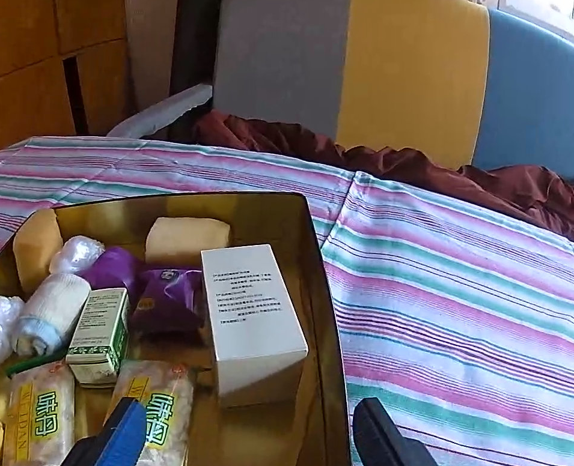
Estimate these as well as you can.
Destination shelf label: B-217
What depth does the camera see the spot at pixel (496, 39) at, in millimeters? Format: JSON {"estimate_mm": 788}
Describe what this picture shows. An open container holding wrapped snacks and small boxes sits on a striped cloth, with dark red fabric and grey, yellow and blue panels behind it.
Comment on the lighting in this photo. The scene is lit well enough to see the objects clearly.
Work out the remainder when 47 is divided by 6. The remainder is 5
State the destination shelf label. The destination shelf label is B-217.
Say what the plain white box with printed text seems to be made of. Cardboard or stiff paper
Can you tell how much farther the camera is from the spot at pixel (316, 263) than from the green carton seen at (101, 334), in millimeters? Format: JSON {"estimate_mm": 54}
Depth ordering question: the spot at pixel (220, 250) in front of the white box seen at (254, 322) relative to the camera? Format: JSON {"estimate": false}
